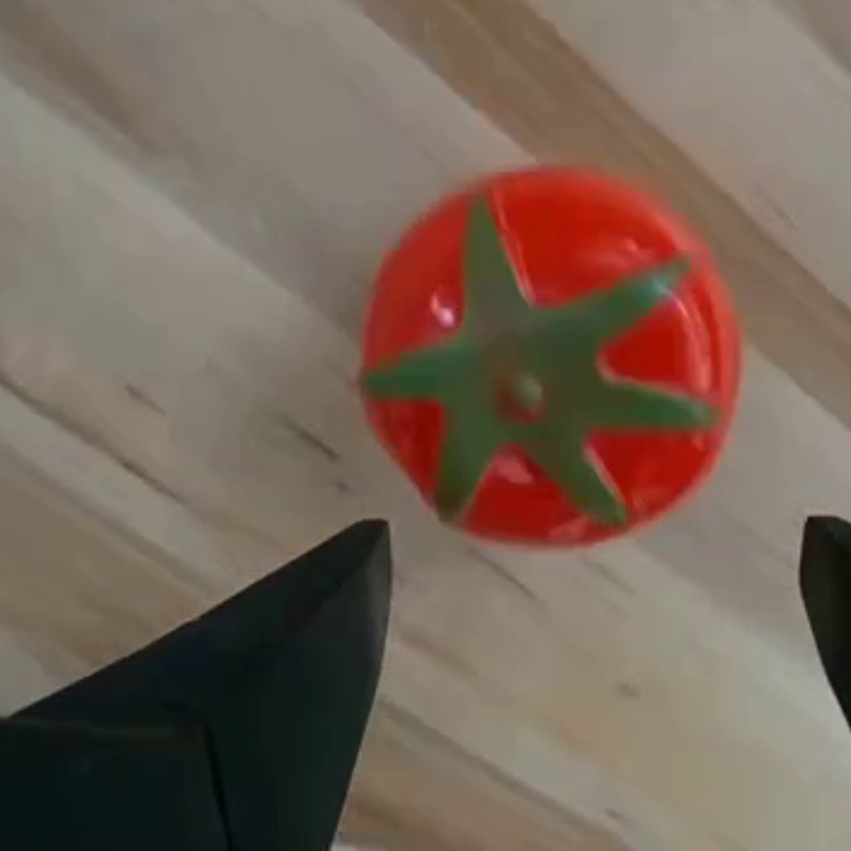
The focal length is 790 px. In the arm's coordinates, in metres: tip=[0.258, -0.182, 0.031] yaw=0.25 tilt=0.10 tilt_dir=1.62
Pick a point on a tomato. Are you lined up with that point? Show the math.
Tomato: pixel (551, 357)
Spot straight below the gripper: (607, 549)
Gap right in the image ≈ -0.009 m
Gap up in the image ≈ 0.027 m
Image right, in the arm's axes = (cos(yaw), sin(yaw)) = (cos(0.25), sin(0.25)) = (0.969, 0.247)
Image up, in the arm's axes = (-sin(yaw), cos(yaw)) = (-0.247, 0.969)
Move = gap right × image right + gap up × image up = -0.009 × (0.969, 0.247) + 0.027 × (-0.247, 0.969) = (-0.015, 0.024) m
Goal = tip + move = (0.258, -0.182) + (-0.015, 0.024) = (0.243, -0.158) m
Distance to move = √((-0.015)² + 0.024²) = 0.028 m
Lined up (within 0.02 m)? 0.028 ≥ 0.02, so no
